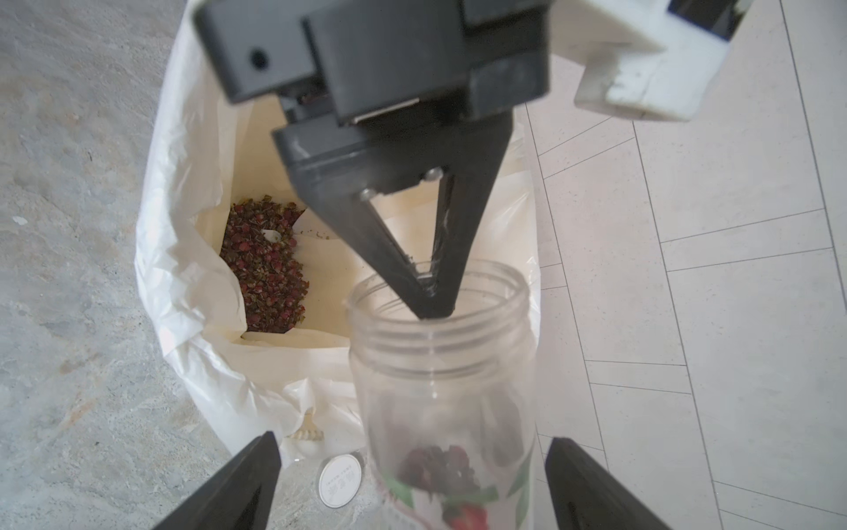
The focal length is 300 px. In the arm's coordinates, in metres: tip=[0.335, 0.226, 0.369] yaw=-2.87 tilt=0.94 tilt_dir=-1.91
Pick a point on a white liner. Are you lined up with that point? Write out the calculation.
White liner: at (182, 257)
Where the gripper would land if lowered vertically: (235, 386)
Error right in the picture ≈ -0.069 m
Error up in the picture ≈ 0.060 m
Picture right, in the arm's axes = (cos(yaw), sin(yaw)) = (cos(-2.87), sin(-2.87)) = (-0.963, -0.268)
Picture up, in the arm's axes = (-sin(yaw), cos(yaw)) = (0.268, -0.963)
Move = error right × picture right + error up × picture up = -0.069 × (-0.963, -0.268) + 0.060 × (0.268, -0.963) = (0.083, -0.039) m
Goal = tip + move = (0.335, 0.226) + (0.083, -0.039) = (0.418, 0.187) m
Length of the move = √(0.083² + (-0.039)²) = 0.092 m
Lined up (within 0.02 m)? 0.092 ≥ 0.02, so no
